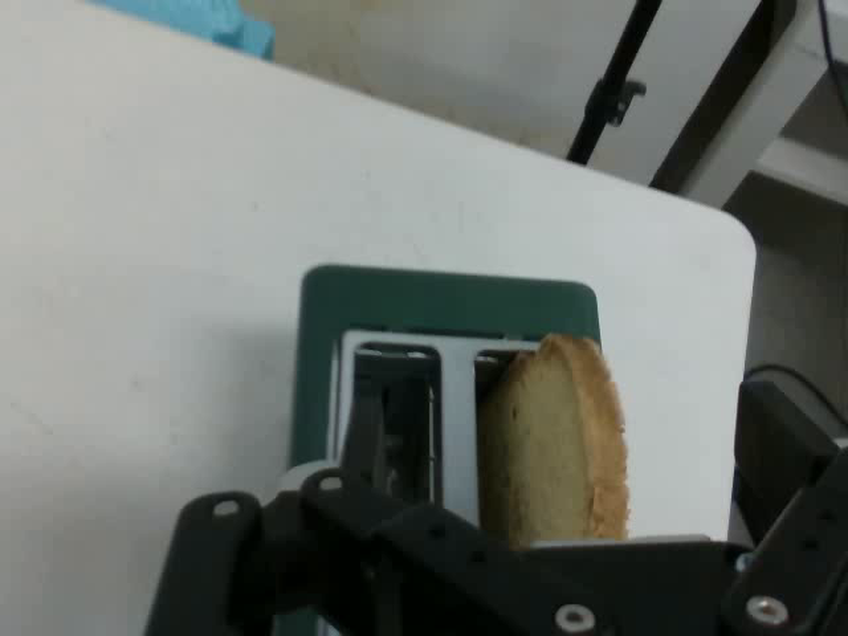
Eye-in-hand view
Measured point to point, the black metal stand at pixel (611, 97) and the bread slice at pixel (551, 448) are 540 millimeters apart.
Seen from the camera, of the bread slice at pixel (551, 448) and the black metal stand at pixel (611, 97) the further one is the black metal stand.
